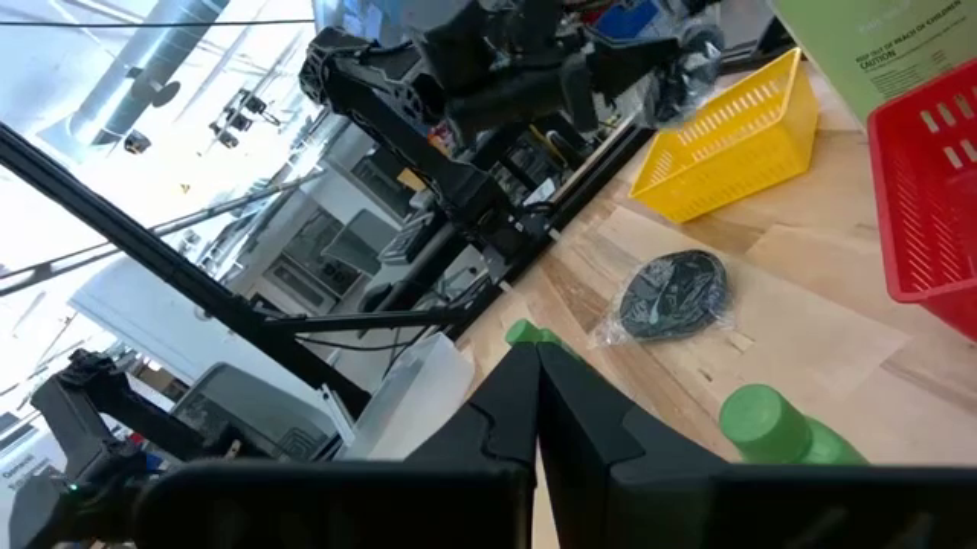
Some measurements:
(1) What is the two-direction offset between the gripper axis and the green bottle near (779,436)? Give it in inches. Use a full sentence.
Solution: It's 3.1 in right and 1.7 in down in the gripper's frame.
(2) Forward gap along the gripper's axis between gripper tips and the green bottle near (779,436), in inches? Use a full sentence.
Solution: The approach-axis offset between the TCP and the green bottle near (779,436) is 1.2 in.
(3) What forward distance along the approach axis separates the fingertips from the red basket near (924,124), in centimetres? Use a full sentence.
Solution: For the fingertips to be even with the red basket near (924,124), the arm must advance 18.8 cm.
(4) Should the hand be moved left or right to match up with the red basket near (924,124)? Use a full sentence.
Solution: In the photo, the red basket near (924,124) is found to the right of the gripper.
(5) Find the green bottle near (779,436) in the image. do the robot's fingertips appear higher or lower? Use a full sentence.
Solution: The robot's fingertips are higher in the image.
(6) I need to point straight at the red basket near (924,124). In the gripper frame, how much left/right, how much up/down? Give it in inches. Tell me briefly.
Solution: It's 9.0 in right and 1.6 in up.
